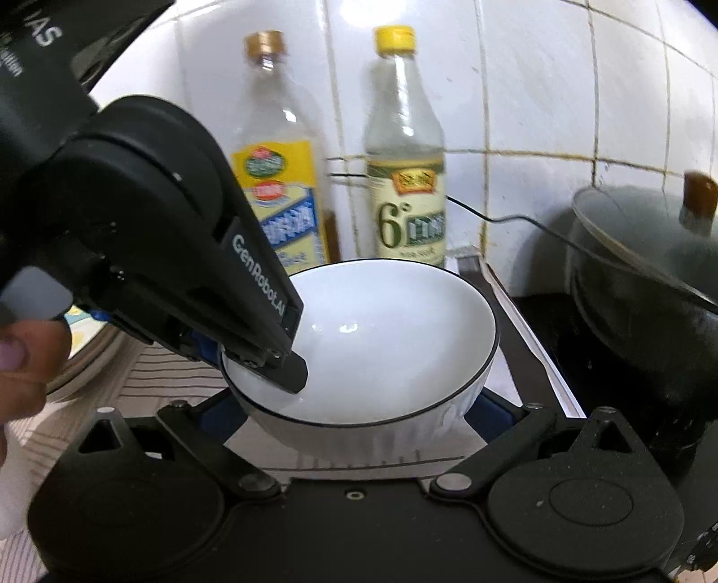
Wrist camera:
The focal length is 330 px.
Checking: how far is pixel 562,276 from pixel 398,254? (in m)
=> About 0.270 m.
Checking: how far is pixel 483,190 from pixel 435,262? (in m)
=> About 0.128 m.
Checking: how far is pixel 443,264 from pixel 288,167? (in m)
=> About 0.159 m.
